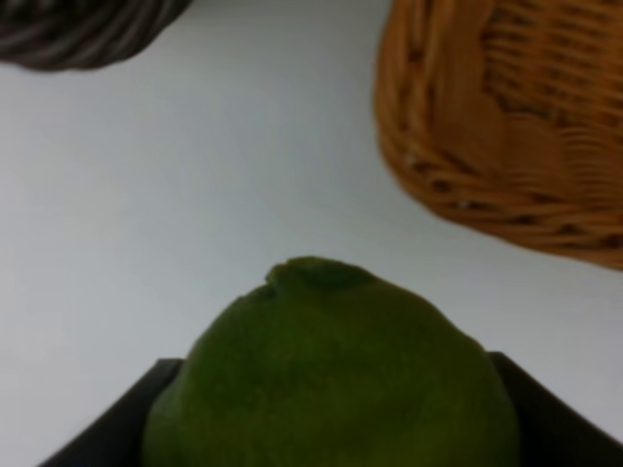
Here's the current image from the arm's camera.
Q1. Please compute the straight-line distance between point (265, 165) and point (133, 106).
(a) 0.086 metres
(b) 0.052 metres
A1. (b) 0.052 metres

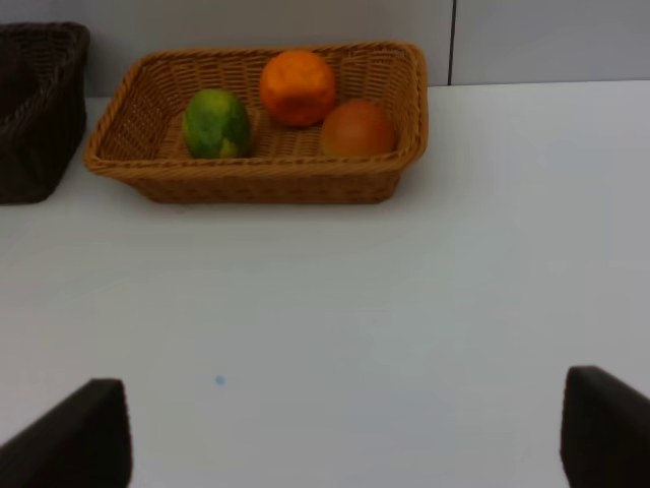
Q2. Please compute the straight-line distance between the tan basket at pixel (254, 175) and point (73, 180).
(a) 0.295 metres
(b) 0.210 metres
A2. (b) 0.210 metres

